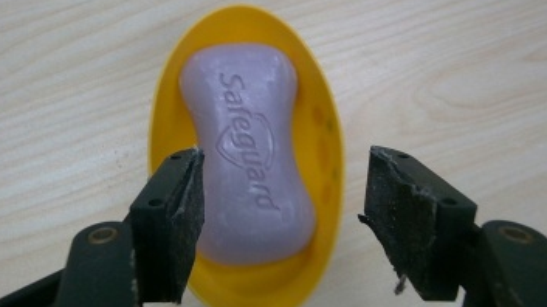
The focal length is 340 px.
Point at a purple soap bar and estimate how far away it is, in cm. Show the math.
Position in the image: (239, 81)
Opposite edges: (235, 43), (260, 262)
Apparent size = √((260 - 235)² + (262 - 43)²) = 220 px
Actual size ≈ 9.0 cm
Distance = focal length · actual size / apparent size = 340 · 9.0 / 220 = 13.9 cm
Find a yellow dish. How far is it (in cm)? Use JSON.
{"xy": [254, 293], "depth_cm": 13.4}
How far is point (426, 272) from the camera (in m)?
0.073
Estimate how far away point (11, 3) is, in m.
0.190
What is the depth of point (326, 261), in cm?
13.0
